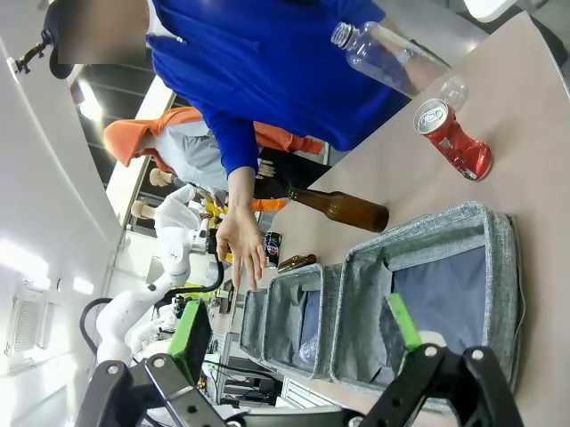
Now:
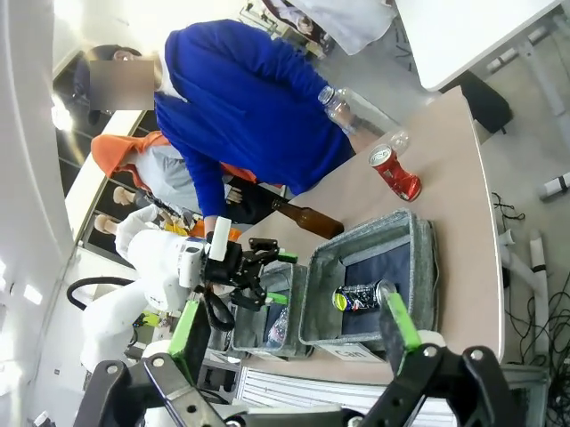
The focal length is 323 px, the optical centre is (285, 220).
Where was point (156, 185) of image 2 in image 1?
[179, 167]
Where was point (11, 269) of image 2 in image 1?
[54, 267]
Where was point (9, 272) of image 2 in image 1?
[53, 270]
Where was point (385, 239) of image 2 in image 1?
[445, 239]
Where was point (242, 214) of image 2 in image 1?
[278, 189]
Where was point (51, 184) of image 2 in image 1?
[86, 176]
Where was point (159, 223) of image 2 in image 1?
[200, 201]
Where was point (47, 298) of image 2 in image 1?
[99, 286]
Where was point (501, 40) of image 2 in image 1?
out of view
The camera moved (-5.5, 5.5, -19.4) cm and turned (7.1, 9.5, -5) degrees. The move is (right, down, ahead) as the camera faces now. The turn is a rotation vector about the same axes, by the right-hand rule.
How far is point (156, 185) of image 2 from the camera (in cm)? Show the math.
Same point in image 1: (179, 167)
Lens distortion: too large to triangulate
Estimated depth ≈ 159.3 cm
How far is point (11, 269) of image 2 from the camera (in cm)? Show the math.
Same point in image 1: (54, 267)
Lens distortion: too large to triangulate
Estimated depth ≈ 247.9 cm
